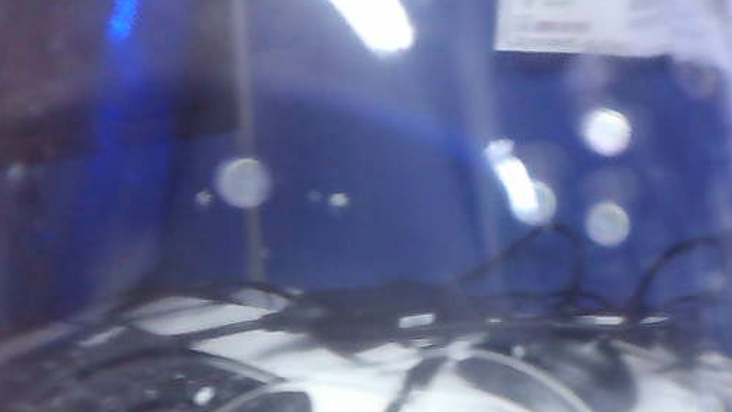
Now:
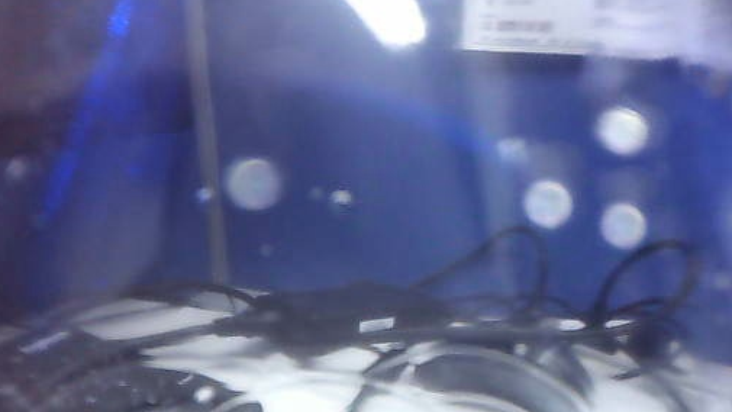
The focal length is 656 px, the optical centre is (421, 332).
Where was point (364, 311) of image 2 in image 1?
[399, 307]
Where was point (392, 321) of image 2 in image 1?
[430, 317]
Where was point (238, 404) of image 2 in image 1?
[289, 396]
